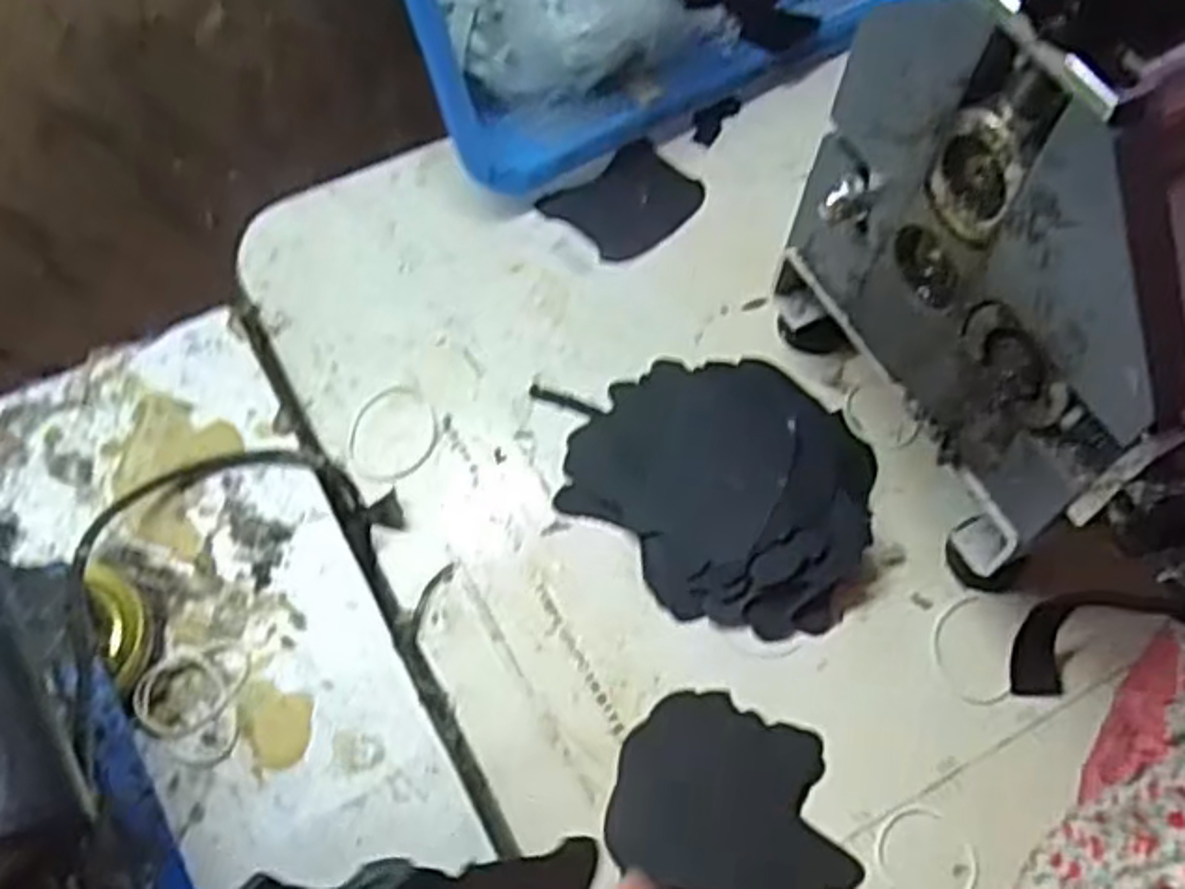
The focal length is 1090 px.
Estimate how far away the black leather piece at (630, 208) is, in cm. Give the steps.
Edges: (535, 207), (705, 189)
Actual size: about 10.9 cm
Size in pixels = sqrt((705 - 535)^2 + (207 - 189)^2) = 171 px
Distance = focal length * actual size / size in pixels = 1090 * 10.9 / 171 = 69.5 cm
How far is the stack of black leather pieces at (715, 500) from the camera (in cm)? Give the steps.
Edges: (552, 500), (870, 498)
Actual size: about 17.0 cm
Size in pixels = sqrt((870 - 552)^2 + (500 - 498)^2) = 318 px
Distance = focal length * actual size / size in pixels = 1090 * 17.0 / 318 = 58.3 cm
